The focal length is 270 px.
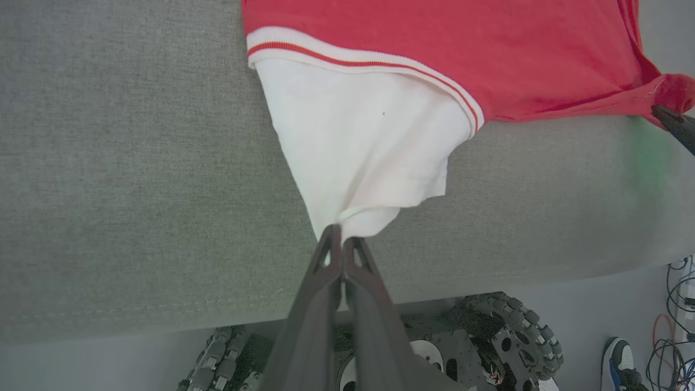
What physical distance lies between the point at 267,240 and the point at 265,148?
58mm

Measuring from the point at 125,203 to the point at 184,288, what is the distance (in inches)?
2.33

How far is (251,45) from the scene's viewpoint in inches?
5.95

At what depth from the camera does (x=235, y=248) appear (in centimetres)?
16.3

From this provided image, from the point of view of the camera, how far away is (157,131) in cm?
14.7

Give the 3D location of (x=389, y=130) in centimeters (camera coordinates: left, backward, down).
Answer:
(-2.6, -16.0, -3.5)

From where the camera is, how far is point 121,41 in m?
0.142

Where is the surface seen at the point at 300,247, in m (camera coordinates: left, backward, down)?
(0.029, -0.173, 0.038)

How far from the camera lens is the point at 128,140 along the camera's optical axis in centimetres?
14.4

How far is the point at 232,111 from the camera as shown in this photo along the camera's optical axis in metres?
0.156

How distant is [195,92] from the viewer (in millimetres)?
151

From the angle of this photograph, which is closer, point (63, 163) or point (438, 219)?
point (63, 163)

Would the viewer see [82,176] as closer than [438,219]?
Yes

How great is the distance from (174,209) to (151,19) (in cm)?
11.0

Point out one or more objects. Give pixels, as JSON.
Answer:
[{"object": "shoe", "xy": [619, 364]}]

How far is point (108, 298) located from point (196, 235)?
61 mm

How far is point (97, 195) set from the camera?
0.464 feet
